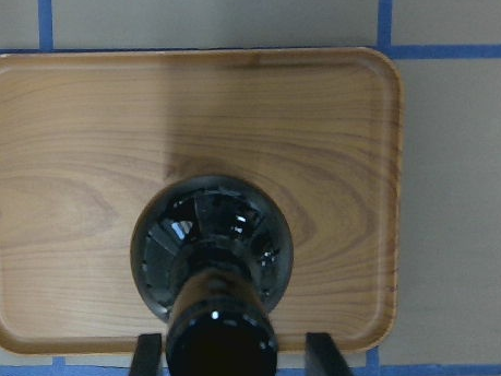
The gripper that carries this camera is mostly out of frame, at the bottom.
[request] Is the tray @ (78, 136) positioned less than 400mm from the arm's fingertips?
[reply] Yes.
